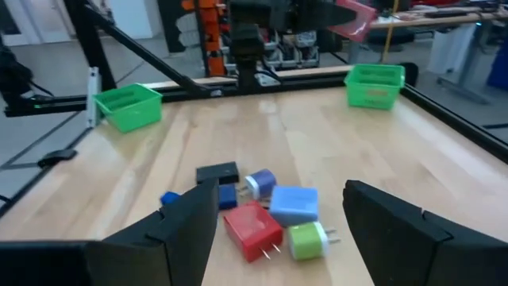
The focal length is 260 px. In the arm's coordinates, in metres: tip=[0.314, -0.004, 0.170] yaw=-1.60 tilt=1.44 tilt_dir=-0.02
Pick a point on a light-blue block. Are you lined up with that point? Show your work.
Light-blue block: at (295, 204)
Going straight down, the gripper lands: below the image
Gap right in the image ~ 0.023 m
Gap up in the image ~ 0.141 m
Image right, in the arm's axes = (cos(yaw), sin(yaw)) = (cos(-1.60), sin(-1.60)) = (-0.029, -1.000)
Image up, in the arm's axes = (-sin(yaw), cos(yaw)) = (1.000, -0.029)
Move = gap right * image right + gap up * image up = 0.023 * (-0.029, -1.000) + 0.141 * (1.000, -0.029) = (0.140, -0.027) m
Goal = tip + move = (0.314, -0.004) + (0.140, -0.027) = (0.454, -0.031) m
Distance to move = sqrt(0.140**2 + (-0.027)**2) = 0.143 m
Lined up (within 0.02 m)? 0.143 >= 0.02, so no
